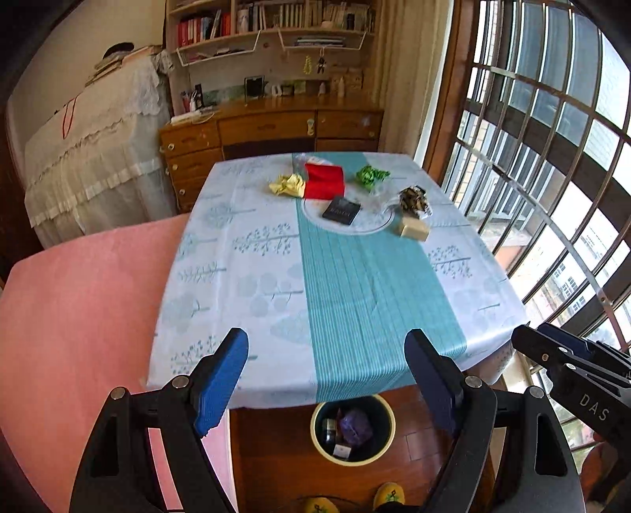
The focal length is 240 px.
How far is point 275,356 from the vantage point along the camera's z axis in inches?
12.36

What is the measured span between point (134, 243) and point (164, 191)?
771 mm

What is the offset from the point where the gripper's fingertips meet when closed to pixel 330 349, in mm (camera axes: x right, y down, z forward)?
(14, 79, 194)

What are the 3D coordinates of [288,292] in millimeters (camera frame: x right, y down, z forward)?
(-52, 39, 383)

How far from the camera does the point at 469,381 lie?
0.07 metres

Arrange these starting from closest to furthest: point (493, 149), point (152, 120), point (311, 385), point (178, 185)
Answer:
point (311, 385)
point (493, 149)
point (152, 120)
point (178, 185)

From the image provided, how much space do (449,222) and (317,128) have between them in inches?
35.16

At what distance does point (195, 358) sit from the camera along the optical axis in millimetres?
301

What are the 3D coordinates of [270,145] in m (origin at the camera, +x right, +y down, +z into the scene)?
(-0.267, -0.653, 1.136)

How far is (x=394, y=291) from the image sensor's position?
0.39m

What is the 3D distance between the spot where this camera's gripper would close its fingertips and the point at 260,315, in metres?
0.25

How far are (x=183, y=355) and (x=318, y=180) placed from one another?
0.47 metres

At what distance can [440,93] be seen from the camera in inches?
26.95

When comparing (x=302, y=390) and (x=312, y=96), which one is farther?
(x=312, y=96)

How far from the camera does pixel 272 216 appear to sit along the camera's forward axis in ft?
1.66

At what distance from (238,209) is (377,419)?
74.6cm

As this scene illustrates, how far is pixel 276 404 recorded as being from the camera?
0.32 metres

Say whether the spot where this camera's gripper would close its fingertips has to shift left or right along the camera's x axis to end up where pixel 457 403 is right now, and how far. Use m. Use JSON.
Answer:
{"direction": "right", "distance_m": 0.046}

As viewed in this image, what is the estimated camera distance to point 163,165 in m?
1.11

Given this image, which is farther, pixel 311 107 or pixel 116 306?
pixel 311 107

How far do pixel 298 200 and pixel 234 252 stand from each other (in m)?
0.20

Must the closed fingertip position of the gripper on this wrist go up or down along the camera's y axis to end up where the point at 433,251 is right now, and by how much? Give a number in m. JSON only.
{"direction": "up", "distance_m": 0.069}

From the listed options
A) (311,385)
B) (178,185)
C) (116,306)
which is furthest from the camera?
(178,185)

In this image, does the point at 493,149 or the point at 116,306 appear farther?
the point at 493,149

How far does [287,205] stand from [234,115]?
2.758ft

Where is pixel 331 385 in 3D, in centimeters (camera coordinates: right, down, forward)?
(1.4, 16.1, 30.2)

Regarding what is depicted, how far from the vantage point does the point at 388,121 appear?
962mm
